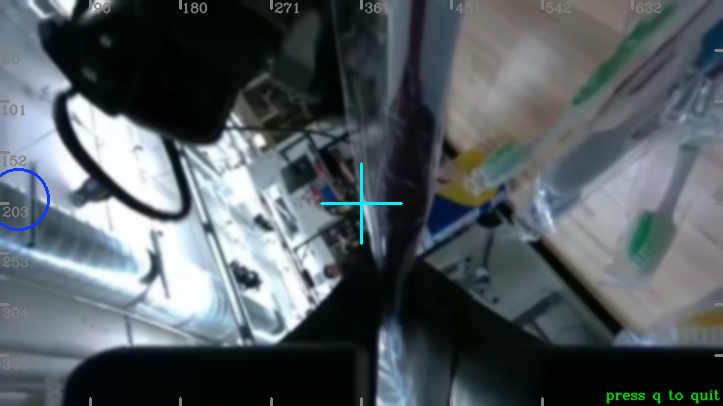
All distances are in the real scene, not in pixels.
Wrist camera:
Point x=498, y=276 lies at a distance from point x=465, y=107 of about 11.7 ft.
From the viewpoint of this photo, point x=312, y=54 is 0.6 ft away.
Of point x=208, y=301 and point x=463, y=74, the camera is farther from point x=208, y=301.
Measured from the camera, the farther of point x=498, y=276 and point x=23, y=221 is point x=498, y=276.
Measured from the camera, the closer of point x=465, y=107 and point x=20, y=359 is point x=465, y=107.
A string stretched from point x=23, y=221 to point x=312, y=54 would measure 8.6 ft.
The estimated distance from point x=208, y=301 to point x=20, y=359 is 4.9 ft.
